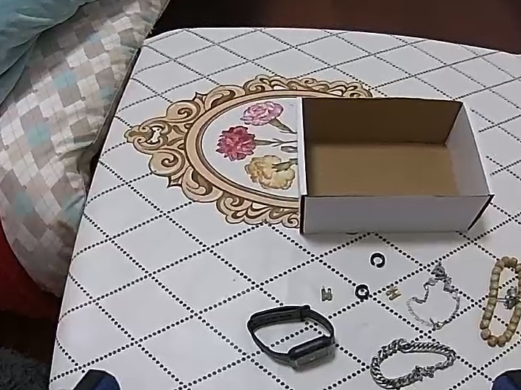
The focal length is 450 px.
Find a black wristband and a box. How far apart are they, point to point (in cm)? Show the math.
Black wristband: at (320, 347), depth: about 36.3 cm
Box: at (377, 163), depth: about 47.9 cm
Offset across the image: about 18.5 cm
Depth offset = 47.9 - 36.3 = 11.6 cm
Distance = sqrt(offset across the image^2 + depth offset^2) = sqrt(18.5^2 + 11.6^2) = 21.8 cm
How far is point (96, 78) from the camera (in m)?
0.521
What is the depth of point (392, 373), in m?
0.383
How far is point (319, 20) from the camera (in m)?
1.260
